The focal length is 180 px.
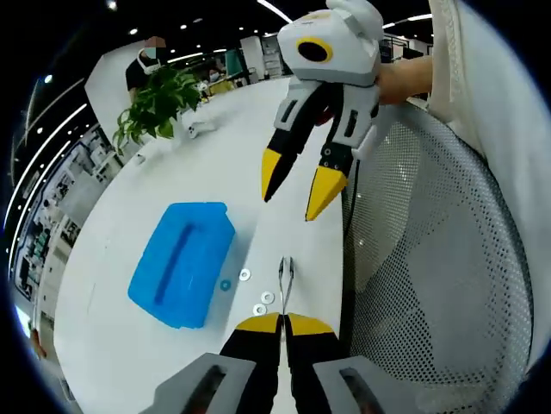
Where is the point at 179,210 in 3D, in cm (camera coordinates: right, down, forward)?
(-17.3, -2.4, 25.9)

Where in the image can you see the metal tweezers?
[281, 270]

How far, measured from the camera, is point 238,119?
0.59 m

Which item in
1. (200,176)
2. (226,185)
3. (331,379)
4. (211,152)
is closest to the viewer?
(331,379)

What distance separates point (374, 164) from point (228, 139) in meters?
0.42

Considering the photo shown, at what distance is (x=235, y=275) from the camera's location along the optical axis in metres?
0.22

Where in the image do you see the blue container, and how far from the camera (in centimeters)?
(181, 260), 25.0 centimeters

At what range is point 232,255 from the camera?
242mm

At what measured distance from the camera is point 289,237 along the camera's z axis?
24.3cm

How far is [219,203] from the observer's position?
23.0cm

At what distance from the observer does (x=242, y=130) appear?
50.1 centimetres

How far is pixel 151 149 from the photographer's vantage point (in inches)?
27.41

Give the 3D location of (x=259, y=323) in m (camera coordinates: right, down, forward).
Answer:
(-0.014, 0.053, 0.087)

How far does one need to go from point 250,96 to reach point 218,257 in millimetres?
1014

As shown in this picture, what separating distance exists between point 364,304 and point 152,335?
30.2 centimetres

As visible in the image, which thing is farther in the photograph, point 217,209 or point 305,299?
point 217,209

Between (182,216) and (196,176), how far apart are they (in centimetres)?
16.4

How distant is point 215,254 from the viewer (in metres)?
0.22
